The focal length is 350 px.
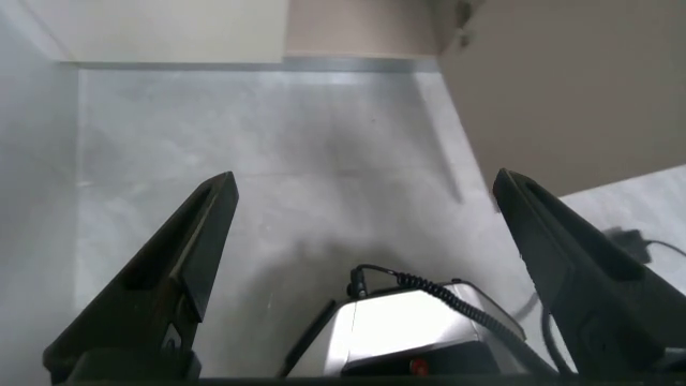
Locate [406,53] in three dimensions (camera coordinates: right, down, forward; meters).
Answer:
(0.153, -0.346, 0.840)

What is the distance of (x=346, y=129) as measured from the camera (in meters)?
0.92

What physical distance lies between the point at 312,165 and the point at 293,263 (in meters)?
0.25

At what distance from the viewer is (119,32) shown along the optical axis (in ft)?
2.06

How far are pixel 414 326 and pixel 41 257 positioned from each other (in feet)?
2.23

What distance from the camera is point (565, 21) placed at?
21.32 inches

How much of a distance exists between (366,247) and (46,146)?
0.70m

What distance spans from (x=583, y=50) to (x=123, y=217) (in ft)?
3.03

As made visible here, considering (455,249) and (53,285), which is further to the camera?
(455,249)

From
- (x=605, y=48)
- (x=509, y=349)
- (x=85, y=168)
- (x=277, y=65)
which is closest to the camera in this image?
(x=605, y=48)

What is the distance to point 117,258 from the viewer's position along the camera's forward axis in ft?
2.42

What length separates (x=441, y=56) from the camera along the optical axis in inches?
34.02

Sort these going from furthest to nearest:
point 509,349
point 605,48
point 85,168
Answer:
point 85,168 > point 509,349 > point 605,48

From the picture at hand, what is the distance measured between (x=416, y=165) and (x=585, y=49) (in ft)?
1.56

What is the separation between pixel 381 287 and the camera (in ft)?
2.00

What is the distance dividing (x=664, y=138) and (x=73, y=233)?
104.1cm

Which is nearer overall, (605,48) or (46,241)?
(605,48)

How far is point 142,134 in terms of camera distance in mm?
798

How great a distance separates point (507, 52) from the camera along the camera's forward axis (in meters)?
0.66

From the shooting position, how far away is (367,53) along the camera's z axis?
805mm

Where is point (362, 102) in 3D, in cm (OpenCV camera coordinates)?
(5.2, -25.5, 94.7)

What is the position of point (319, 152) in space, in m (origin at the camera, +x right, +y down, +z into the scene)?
(-0.061, -0.110, 0.890)

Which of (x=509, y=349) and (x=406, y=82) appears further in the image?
(x=406, y=82)
